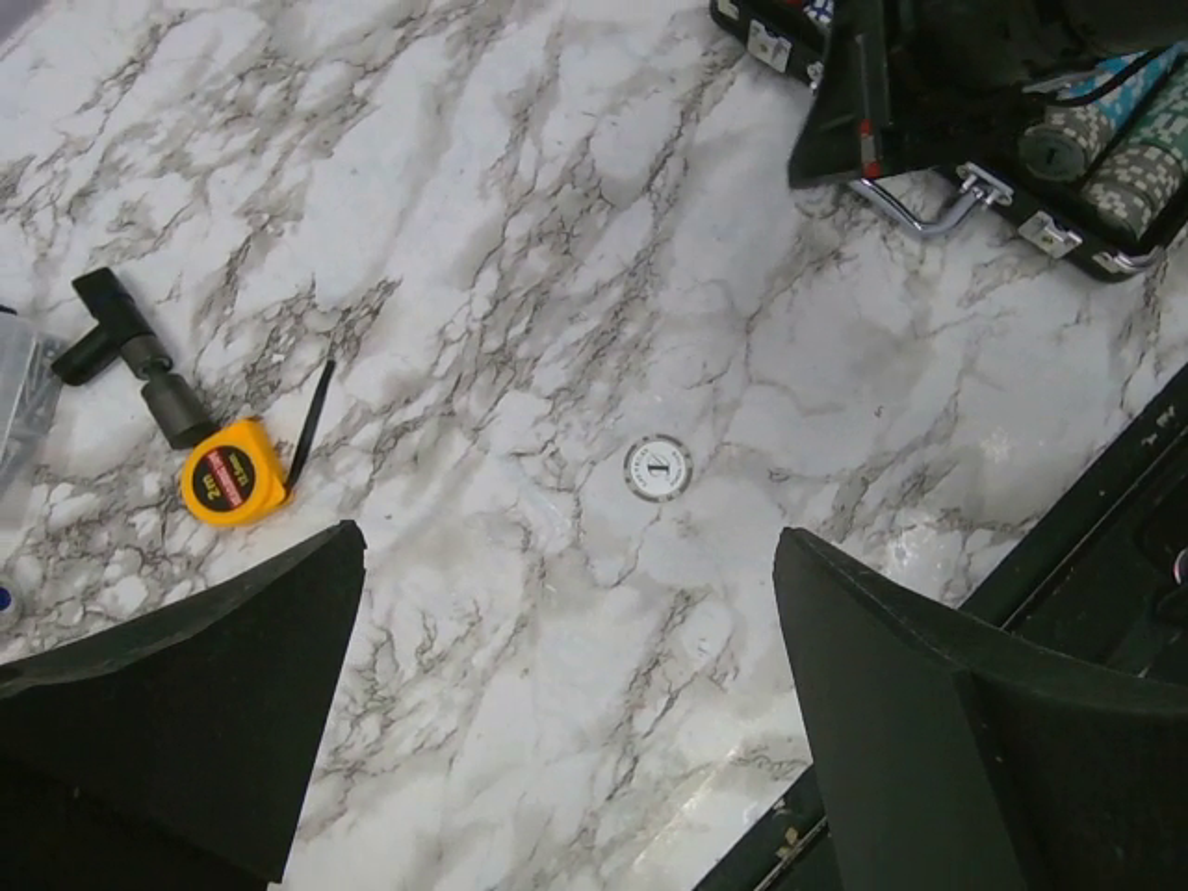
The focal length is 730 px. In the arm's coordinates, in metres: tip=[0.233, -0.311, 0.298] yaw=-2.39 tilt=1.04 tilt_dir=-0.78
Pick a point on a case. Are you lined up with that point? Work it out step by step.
Case: pixel (782, 32)
Going straight down, the gripper lands at: (620, 566)
Offset right in the picture ≈ 0.099 m
Offset up in the picture ≈ 0.304 m
Picture right, in the arm's axes = (cos(yaw), sin(yaw)) = (cos(-2.39), sin(-2.39)) = (-0.731, -0.683)
Picture up, in the arm's axes = (-sin(yaw), cos(yaw)) = (0.683, -0.731)
Move = offset right * picture right + offset up * picture up = 0.099 * (-0.731, -0.683) + 0.304 * (0.683, -0.731) = (0.135, -0.290) m
New position = tip + move = (0.233, -0.311) + (0.135, -0.290) = (0.368, -0.601) m
Distance to move = sqrt(0.135^2 + (-0.290)^2) = 0.320 m
Lined up (within 0.02 m)? 0.320 >= 0.02, so no
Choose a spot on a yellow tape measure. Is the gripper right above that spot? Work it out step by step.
Yellow tape measure: pixel (232, 477)
Going straight down, the gripper lands at: (620, 566)
Offset right in the picture ≈ -0.229 m
Offset up in the picture ≈ 0.052 m
Picture right, in the arm's axes = (cos(yaw), sin(yaw)) = (cos(-2.39), sin(-2.39)) = (-0.731, -0.683)
Picture up, in the arm's axes = (-sin(yaw), cos(yaw)) = (0.683, -0.731)
Move = offset right * picture right + offset up * picture up = -0.229 * (-0.731, -0.683) + 0.052 * (0.683, -0.731) = (0.203, 0.118) m
New position = tip + move = (0.233, -0.311) + (0.203, 0.118) = (0.436, -0.193) m
Distance to move = sqrt(0.203^2 + 0.118^2) = 0.235 m
Lined up (within 0.02 m)? 0.235 >= 0.02, so no
